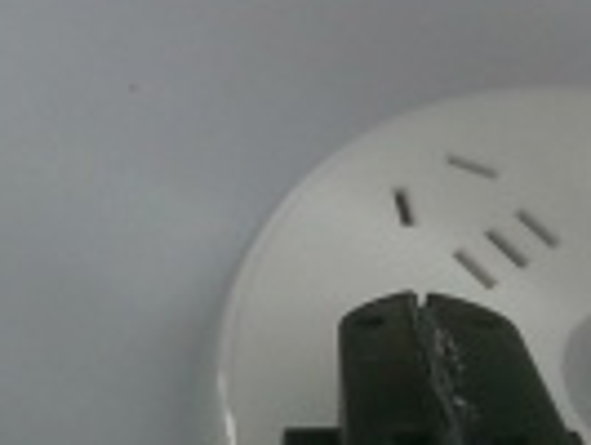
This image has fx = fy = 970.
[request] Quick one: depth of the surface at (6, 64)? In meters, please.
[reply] 0.200 m
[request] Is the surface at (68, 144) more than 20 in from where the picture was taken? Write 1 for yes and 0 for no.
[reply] 0
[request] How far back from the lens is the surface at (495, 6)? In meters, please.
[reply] 0.223 m
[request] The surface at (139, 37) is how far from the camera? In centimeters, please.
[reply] 20.8 cm
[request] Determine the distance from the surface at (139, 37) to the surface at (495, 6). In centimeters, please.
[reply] 8.0 cm
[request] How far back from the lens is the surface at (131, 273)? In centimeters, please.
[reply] 16.8 cm
